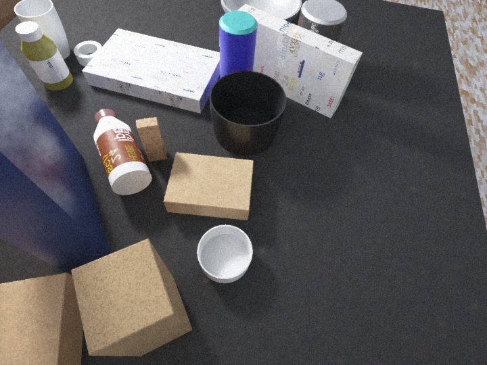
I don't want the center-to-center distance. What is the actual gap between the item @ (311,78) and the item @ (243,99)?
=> 53 millimetres
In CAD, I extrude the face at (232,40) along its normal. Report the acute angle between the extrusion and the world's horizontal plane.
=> 0 degrees
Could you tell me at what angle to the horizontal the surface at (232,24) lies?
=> 1 degree
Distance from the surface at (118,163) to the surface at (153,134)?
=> 57 millimetres
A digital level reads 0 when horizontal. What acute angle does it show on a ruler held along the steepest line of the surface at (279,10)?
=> 34 degrees
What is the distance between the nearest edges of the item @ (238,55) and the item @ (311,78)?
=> 19 millimetres
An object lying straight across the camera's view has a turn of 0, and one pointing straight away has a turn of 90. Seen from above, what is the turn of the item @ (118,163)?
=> 62 degrees
